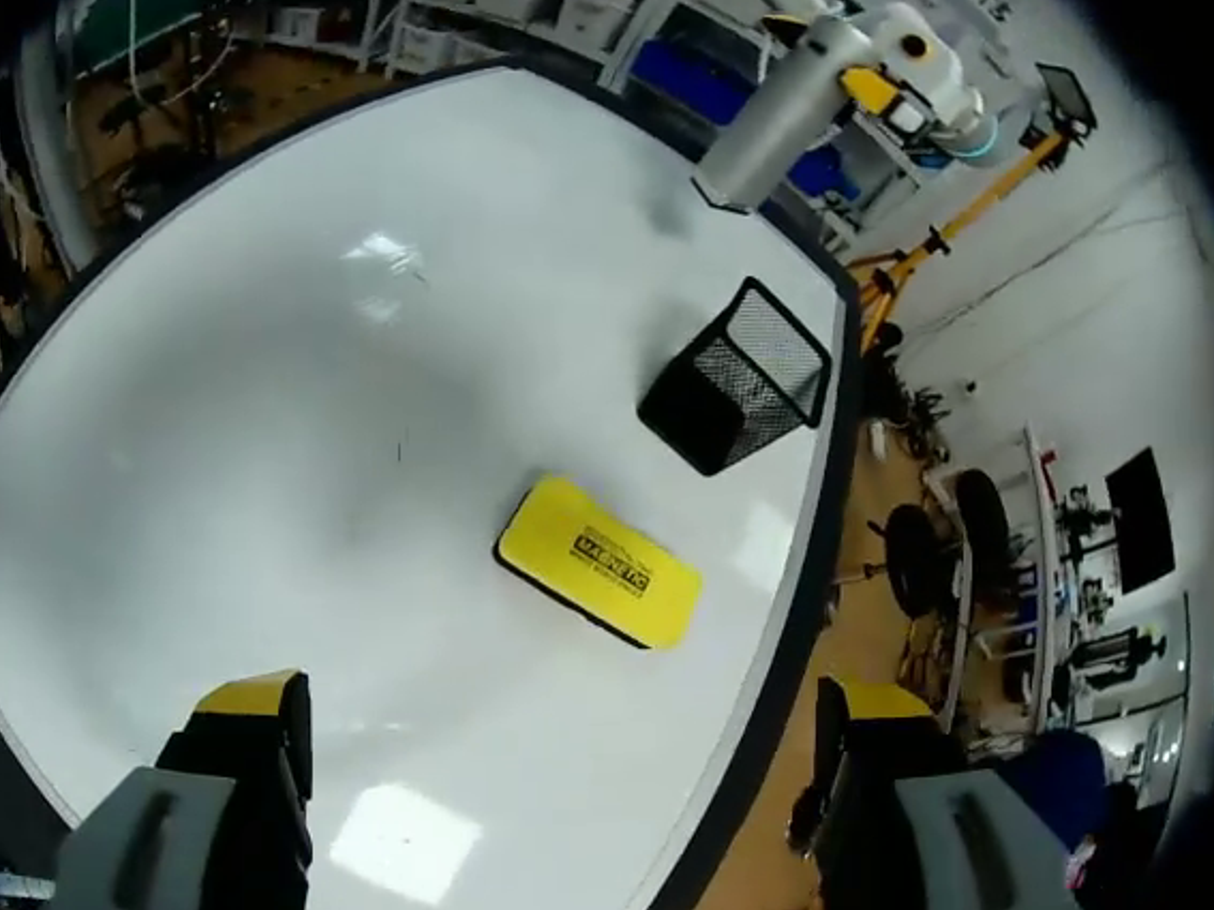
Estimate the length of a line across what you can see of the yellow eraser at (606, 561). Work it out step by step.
Actual size: about 5.0 cm
Endpoints: (576, 607), (628, 529)
Apparent size = sqrt((628 - 576)^2 + (607 - 529)^2) = 94 px
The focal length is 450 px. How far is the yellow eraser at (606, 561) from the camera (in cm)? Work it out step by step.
Depth = focal length * actual size / apparent size = 450 * 5.0 / 94 = 23.9 cm
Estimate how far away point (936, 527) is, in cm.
188.4
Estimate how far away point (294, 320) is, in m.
0.23
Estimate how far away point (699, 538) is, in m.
0.28
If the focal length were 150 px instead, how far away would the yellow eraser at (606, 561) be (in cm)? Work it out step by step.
Depth = focal length * actual size / apparent size = 150 * 5.0 / 94 = 8.0 cm
